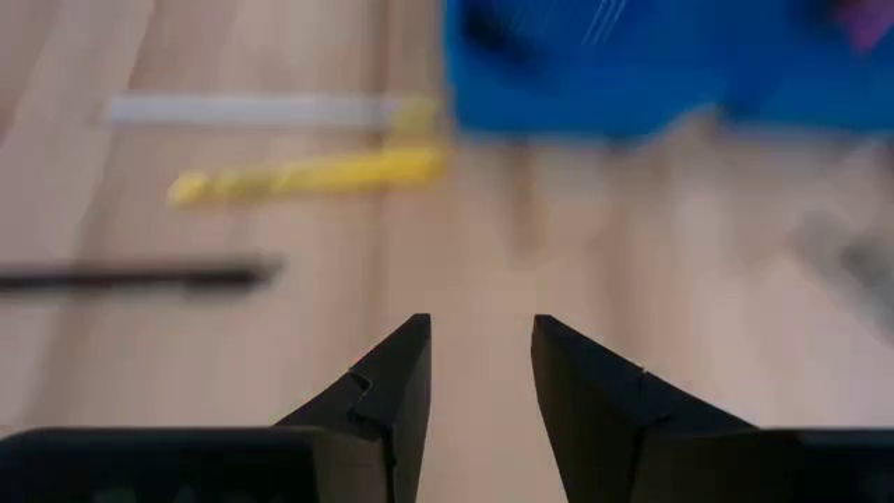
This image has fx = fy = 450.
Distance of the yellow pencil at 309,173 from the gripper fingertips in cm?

15.9 centimetres

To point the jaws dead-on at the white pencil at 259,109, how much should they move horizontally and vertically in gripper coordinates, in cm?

left: 11.1 centimetres, then up: 4.4 centimetres

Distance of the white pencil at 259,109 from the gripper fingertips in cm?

20.1 centimetres

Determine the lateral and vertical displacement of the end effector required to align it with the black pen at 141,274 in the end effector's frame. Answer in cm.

left: 14.6 centimetres, then down: 2.3 centimetres

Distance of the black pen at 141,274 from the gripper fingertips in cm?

17.3 centimetres

